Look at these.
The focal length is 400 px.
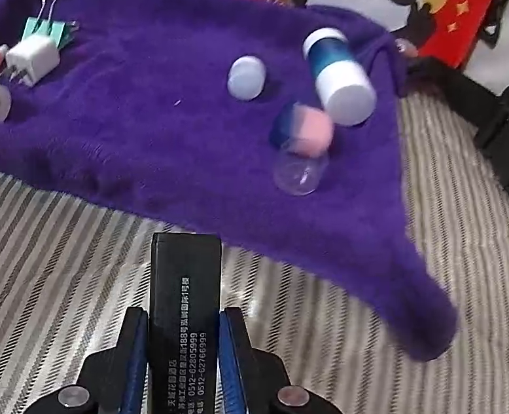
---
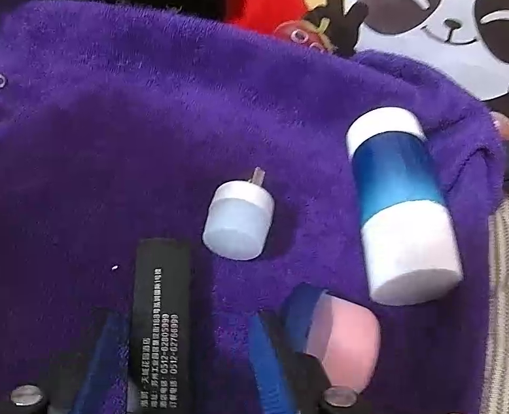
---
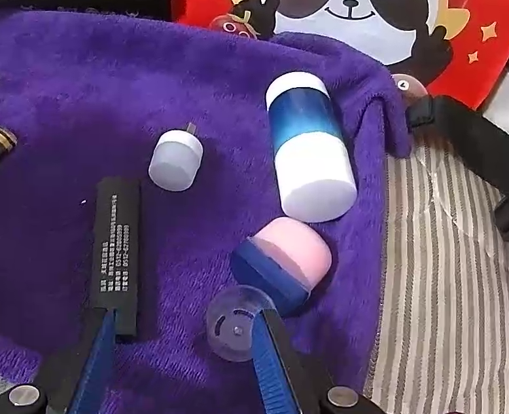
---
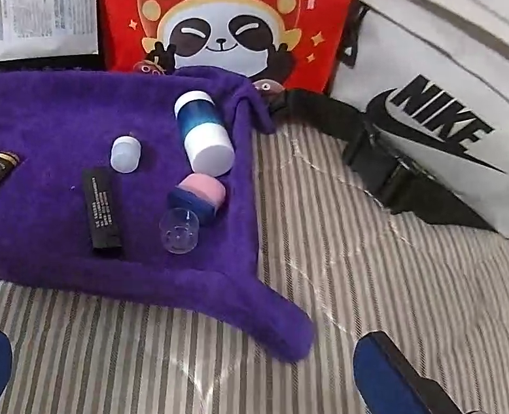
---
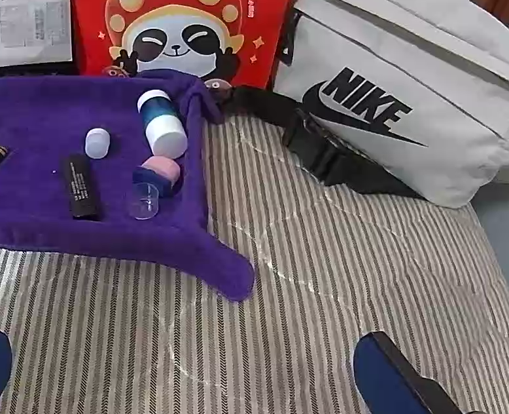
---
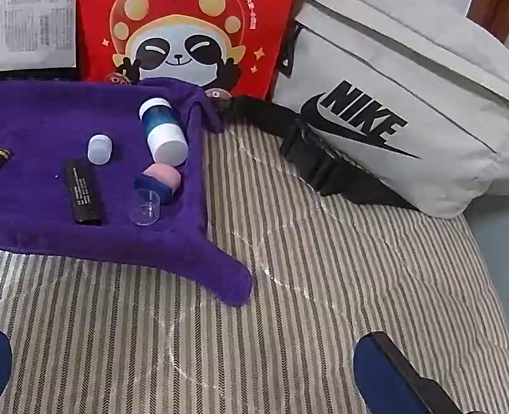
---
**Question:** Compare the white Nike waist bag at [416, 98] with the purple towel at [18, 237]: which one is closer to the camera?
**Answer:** purple towel

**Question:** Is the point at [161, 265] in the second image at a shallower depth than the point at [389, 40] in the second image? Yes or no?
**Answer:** Yes

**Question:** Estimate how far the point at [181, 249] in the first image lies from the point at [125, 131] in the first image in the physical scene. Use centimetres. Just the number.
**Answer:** 13.7

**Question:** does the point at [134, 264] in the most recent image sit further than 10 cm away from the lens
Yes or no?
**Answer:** Yes

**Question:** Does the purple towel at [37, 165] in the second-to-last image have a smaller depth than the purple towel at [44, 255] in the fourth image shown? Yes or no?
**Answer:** No

